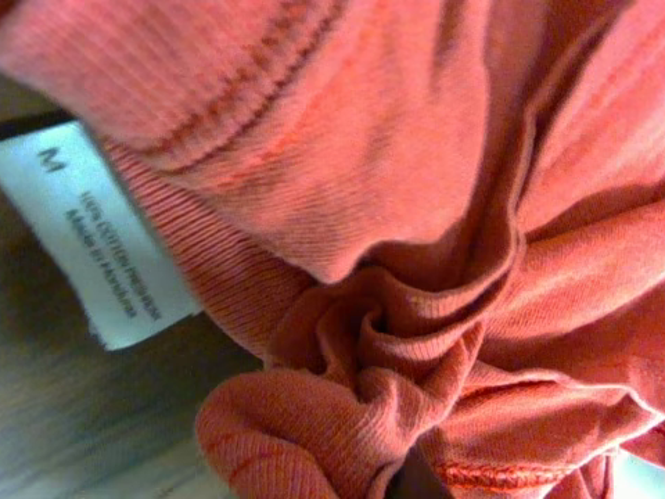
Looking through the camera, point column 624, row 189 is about 15.6 cm away.
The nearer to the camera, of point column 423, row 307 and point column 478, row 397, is point column 423, row 307.
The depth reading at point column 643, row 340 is 16.2 cm.
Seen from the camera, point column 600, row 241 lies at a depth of 14.7 cm.
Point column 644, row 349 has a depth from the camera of 16.0 cm.
